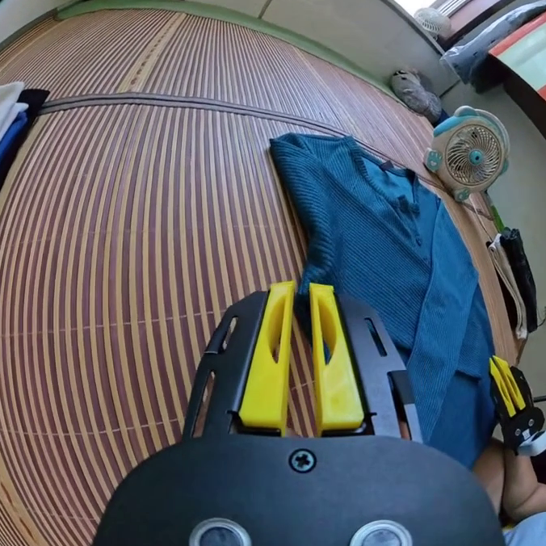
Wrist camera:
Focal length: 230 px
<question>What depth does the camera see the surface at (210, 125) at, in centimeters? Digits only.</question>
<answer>28.0</answer>
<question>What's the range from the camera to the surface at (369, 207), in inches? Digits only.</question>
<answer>12.9</answer>
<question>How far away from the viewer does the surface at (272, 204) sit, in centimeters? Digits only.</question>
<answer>26.4</answer>
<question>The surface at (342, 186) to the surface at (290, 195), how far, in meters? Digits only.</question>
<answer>0.090</answer>
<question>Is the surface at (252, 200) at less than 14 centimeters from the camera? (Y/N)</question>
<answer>N</answer>
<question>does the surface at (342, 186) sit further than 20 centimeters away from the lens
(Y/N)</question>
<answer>Y</answer>
